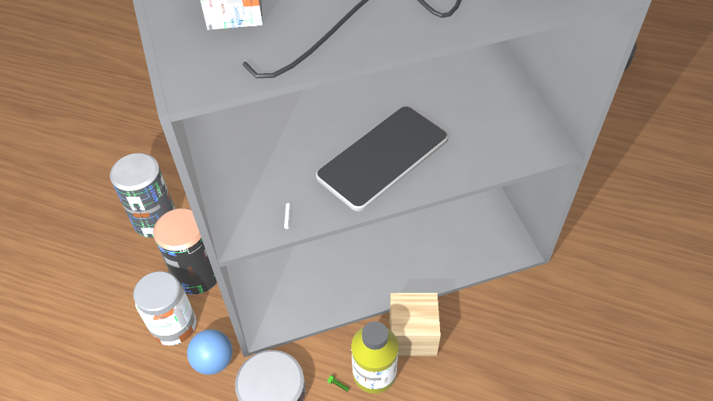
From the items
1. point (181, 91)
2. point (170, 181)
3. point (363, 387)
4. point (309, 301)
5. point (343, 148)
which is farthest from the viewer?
point (170, 181)

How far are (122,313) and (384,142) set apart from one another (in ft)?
1.446

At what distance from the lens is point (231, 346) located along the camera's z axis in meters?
0.886

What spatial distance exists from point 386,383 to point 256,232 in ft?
0.873

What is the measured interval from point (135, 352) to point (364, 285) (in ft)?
1.042

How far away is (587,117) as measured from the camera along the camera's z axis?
765mm

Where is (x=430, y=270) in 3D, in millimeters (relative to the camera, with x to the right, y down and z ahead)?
(103, 98, 972)

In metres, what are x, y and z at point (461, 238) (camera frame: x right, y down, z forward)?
(0.153, 0.055, 1.003)

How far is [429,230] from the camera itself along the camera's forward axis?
1012 mm

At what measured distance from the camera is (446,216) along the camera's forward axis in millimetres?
1027

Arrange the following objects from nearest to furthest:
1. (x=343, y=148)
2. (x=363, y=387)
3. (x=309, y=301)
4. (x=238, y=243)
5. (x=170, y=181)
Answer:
(x=238, y=243), (x=343, y=148), (x=363, y=387), (x=309, y=301), (x=170, y=181)

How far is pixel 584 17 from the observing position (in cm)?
61.3

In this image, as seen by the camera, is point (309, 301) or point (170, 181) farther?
point (170, 181)

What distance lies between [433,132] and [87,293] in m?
0.533

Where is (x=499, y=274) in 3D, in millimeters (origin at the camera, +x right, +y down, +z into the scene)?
(200, 103, 966)

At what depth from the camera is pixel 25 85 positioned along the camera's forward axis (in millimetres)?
1219

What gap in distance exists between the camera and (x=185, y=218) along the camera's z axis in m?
0.891

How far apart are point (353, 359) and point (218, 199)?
0.250 m

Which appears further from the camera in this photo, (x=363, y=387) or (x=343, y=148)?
(x=363, y=387)

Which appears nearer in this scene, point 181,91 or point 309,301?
point 181,91

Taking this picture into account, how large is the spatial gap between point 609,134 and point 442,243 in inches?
14.06

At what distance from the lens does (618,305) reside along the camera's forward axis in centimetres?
94.2

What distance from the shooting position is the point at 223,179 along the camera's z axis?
0.790 metres
